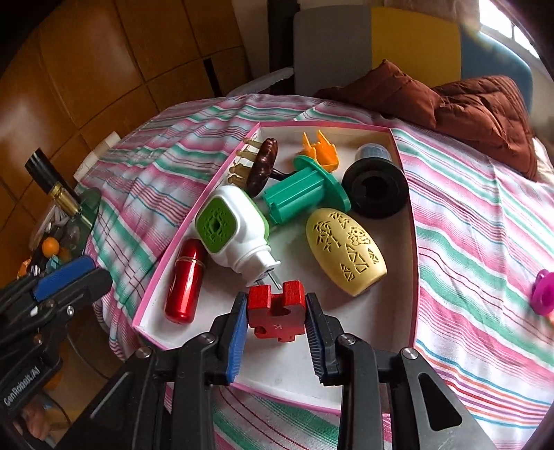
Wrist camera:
Input: Would the black spool sit on the left once the photo is rotated through 180 degrees?
Output: Yes.
Input: Keeping the red wooden puzzle-shaped block at (x=276, y=313) visible while masking the black spool, from which side of the image should a card slide in: right or left?
Output: Right.
Input: Pushed sideways the long way to the frame's border, which border does the pink-rimmed white tray at (x=411, y=277) hit, right or left?
Output: Left.
Input: Cutting a strip off one side of this photo to lose the red cylinder at (x=185, y=280) but keep the red wooden puzzle-shaped block at (x=276, y=313), which side should I cut, right or left?
Output: Left.
